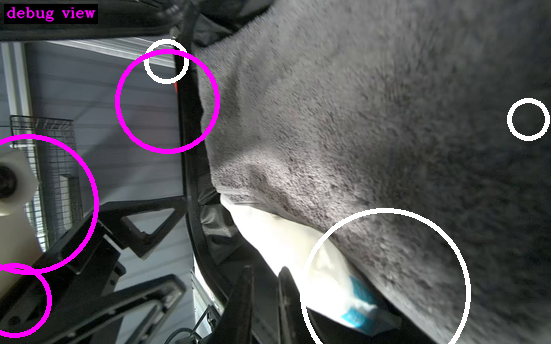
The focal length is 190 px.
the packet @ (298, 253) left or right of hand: right
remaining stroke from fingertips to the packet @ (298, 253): 42 mm
